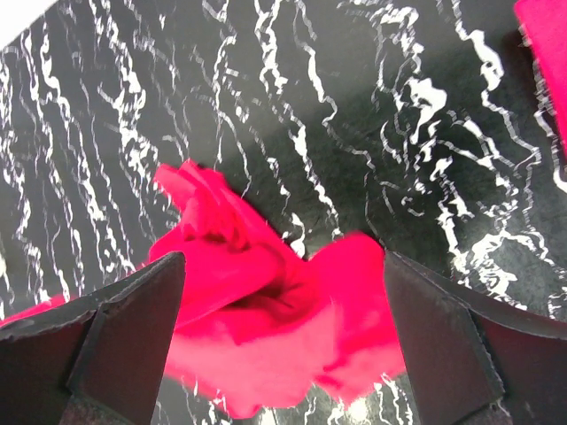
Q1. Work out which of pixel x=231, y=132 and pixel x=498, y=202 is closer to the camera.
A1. pixel x=498, y=202

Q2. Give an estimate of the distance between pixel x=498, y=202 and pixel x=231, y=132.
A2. 27.4 centimeters

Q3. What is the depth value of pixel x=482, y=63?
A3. 29.1 centimeters

